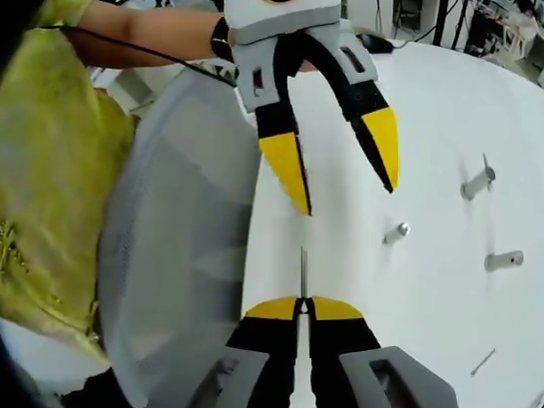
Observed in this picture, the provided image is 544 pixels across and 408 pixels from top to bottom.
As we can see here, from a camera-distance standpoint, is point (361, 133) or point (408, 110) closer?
point (361, 133)

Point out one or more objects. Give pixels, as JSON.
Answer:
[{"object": "thin cotter pin", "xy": [303, 265]}]

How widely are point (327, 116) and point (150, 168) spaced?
266mm

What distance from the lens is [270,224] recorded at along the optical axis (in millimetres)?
275

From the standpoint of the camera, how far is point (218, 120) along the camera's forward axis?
0.30 m

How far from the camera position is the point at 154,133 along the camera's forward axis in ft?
0.72

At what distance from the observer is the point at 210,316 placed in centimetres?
24.2

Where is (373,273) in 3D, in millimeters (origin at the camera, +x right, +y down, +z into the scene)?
(116, 82, 216)

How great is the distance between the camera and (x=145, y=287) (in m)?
0.20

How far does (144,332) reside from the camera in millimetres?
171

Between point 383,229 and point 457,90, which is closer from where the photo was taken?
point 383,229

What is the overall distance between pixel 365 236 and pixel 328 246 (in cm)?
4.6

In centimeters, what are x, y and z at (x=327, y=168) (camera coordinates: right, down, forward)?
(7.5, -4.9, 27.8)

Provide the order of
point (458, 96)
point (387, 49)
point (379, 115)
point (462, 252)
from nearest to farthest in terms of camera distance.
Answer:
1. point (379, 115)
2. point (462, 252)
3. point (458, 96)
4. point (387, 49)

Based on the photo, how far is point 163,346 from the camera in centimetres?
17.9

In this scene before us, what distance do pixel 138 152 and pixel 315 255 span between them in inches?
9.66

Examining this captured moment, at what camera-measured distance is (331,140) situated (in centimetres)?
29.0

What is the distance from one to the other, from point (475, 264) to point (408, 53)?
0.45 metres
